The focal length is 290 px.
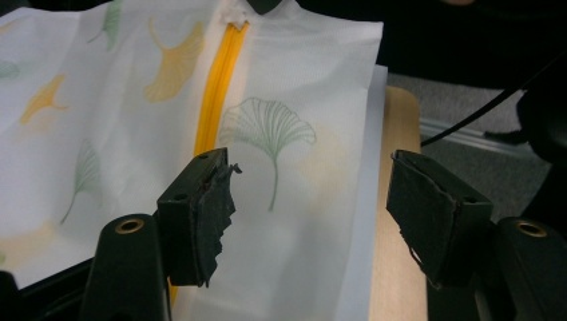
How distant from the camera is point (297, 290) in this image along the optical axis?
0.597 feet

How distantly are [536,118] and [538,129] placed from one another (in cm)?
1.0

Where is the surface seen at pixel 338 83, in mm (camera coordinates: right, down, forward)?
(35, -48, 182)

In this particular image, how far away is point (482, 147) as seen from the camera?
1123 mm

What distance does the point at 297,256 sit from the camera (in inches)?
7.49

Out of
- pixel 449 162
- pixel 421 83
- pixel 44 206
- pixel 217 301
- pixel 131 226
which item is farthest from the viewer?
pixel 421 83

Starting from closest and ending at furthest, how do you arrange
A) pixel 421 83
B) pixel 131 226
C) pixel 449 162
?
1. pixel 131 226
2. pixel 449 162
3. pixel 421 83

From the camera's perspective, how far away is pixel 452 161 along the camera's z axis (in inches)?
42.75

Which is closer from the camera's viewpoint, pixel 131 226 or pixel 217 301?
pixel 131 226

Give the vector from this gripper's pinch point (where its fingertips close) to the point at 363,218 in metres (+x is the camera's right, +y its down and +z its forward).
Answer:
(0.050, 0.036, 0.104)

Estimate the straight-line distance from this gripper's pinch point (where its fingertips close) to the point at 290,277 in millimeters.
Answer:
99

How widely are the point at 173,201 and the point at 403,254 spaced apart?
182 mm

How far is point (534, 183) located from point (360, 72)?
120.2 cm

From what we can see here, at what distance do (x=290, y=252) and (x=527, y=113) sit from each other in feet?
0.753

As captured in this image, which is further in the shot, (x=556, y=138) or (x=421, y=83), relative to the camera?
(x=421, y=83)

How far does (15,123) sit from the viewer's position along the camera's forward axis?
10.24 inches

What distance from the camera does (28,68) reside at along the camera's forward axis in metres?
0.309

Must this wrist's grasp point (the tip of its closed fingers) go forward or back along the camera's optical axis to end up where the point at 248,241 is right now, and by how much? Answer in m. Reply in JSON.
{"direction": "forward", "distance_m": 0.074}

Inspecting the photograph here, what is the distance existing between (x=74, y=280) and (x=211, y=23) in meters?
0.167

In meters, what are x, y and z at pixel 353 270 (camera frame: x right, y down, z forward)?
(0.047, 0.074, 0.194)

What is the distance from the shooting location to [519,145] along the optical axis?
1117 millimetres

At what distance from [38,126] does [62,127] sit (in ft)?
0.088

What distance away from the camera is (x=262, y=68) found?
0.592 feet

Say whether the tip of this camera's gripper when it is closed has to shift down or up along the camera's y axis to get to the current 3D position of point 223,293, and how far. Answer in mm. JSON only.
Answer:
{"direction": "down", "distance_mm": 74}

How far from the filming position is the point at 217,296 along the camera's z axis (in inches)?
6.98

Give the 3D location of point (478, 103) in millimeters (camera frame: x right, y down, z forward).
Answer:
(830, -244, 1231)

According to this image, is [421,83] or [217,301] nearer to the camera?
[217,301]
